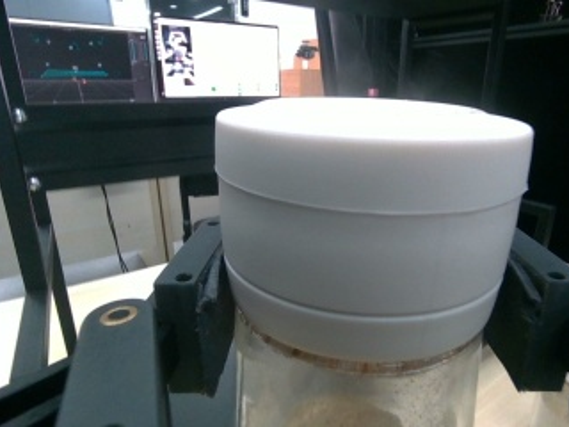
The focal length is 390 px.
Q: Which one is closer to the lens, the surface at (361, 235) or the surface at (488, 374), in this image?
A: The surface at (361, 235).
Q: Say whether the jar located at (372, 258) is located less than 4.3 cm from the camera that shot this.
A: No.
Q: Determine whether the surface at (96, 223) is located at a distance greater than 80 cm from the camera.
A: Yes.
